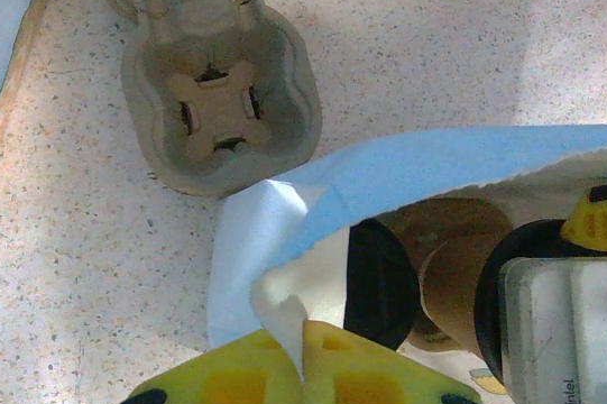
In this view, is the black lid at (382, 282) located to the right of the fingertips?
Answer: Yep.
What direction should the gripper shift laterally to get farther from the pulp cup carrier at (217, 107)?
Answer: Right.
gripper close to the wooden board at (2, 98): should it move right or left to back off?
Answer: Right.
Toward which side edge of the image should the tan cup at (454, 248) be moved to line up with the gripper?
Answer: Left.
